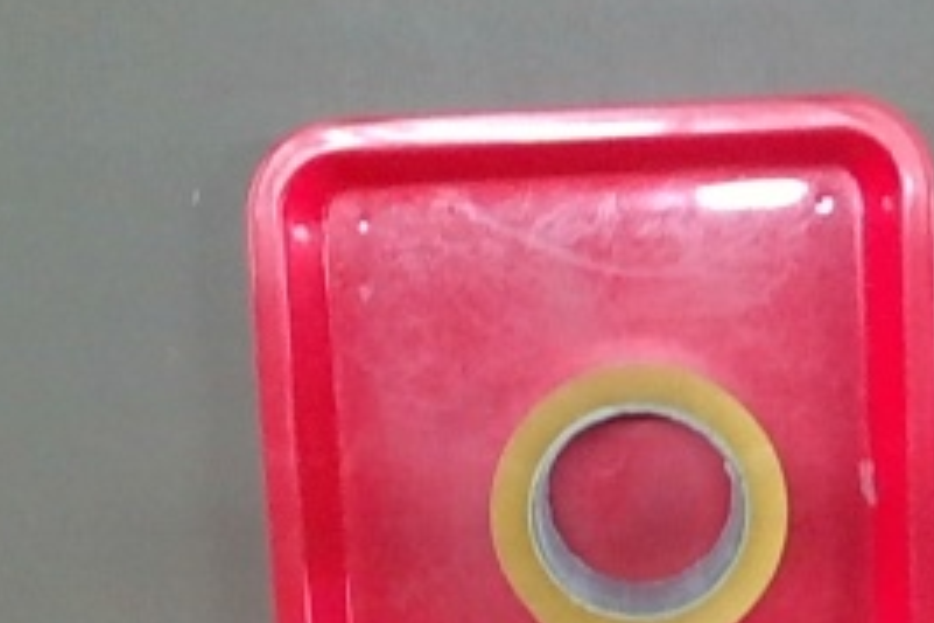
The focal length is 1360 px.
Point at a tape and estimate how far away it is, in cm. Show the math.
Pixel: (592, 610)
Opposite edges: (491, 511), (785, 511)
Size in the image = 785 - 491 = 294 px
Physical size ~ 11.0 cm
Distance = focal length * physical size / size in the image = 1360 * 11.0 / 294 = 50.9 cm
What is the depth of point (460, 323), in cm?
55.3
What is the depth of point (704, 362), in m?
0.554
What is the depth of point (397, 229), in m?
0.549
